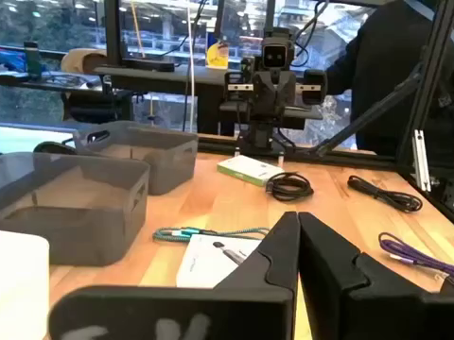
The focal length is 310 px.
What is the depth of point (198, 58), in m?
1.471
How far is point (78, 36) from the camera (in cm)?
310.0
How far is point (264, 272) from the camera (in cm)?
6.4
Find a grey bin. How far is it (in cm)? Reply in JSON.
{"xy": [120, 140], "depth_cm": 66.4}
